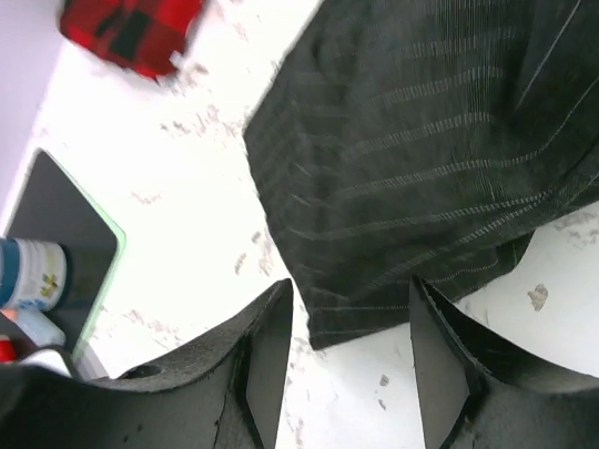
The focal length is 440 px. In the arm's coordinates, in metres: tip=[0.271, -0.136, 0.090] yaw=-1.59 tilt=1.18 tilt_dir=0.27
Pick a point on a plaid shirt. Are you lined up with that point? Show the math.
Plaid shirt: at (130, 14)
Where the gripper would land if lowered straight down: (439, 301)
Gap right in the image ≈ -0.226 m
Gap up in the image ≈ 0.229 m
Image right, in the arm's axes = (cos(yaw), sin(yaw)) = (cos(-1.59), sin(-1.59)) = (-0.019, -1.000)
Image up, in the arm's axes = (-sin(yaw), cos(yaw)) = (1.000, -0.019)
Move = gap right × image right + gap up × image up = -0.226 × (-0.019, -1.000) + 0.229 × (1.000, -0.019) = (0.233, 0.222) m
New position = tip + move = (0.271, -0.136) + (0.233, 0.222) = (0.504, 0.086) m
Length of the move = √(0.233² + 0.222²) = 0.322 m
Lined up (within 0.02 m)? 0.322 ≥ 0.02, so no
